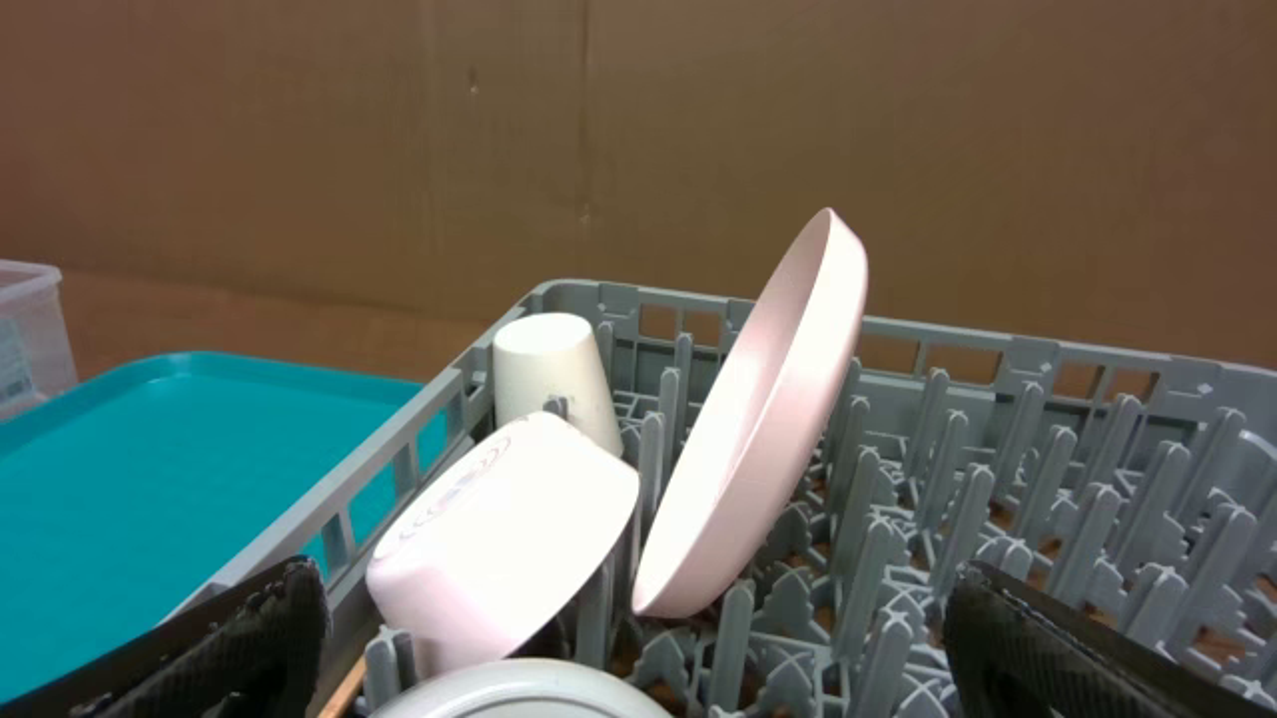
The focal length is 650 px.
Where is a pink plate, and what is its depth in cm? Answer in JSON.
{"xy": [769, 405], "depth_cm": 18.6}
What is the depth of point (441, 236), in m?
0.623
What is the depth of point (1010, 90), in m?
0.482
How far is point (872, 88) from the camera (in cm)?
49.8
